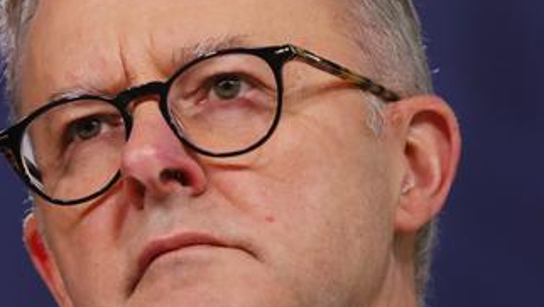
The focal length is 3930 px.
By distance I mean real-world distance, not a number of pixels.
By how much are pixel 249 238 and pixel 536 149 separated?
2.97m

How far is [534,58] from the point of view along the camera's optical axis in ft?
19.0

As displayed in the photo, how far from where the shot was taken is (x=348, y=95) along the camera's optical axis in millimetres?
3026

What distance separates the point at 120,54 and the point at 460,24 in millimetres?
2830

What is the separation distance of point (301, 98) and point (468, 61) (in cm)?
283

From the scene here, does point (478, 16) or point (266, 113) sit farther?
point (478, 16)

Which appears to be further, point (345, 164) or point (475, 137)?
point (475, 137)

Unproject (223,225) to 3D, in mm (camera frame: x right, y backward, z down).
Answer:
(-35, -2814, 51)

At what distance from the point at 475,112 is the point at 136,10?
109 inches

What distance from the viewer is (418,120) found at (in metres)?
3.20

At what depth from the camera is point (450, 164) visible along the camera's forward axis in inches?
127

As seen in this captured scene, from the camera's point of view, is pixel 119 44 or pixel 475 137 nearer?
pixel 119 44

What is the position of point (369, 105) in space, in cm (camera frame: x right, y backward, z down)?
(8, -306, -4)

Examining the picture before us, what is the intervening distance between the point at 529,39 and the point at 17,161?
2.71 m

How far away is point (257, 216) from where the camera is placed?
111 inches

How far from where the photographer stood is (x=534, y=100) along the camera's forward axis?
5.75 metres

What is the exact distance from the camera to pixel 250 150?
9.40 ft

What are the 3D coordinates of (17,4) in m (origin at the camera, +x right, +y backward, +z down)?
(-0.22, -3.36, -0.13)

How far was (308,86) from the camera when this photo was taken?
2975 mm

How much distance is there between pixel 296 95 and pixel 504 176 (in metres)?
2.78

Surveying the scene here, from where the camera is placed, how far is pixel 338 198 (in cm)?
290
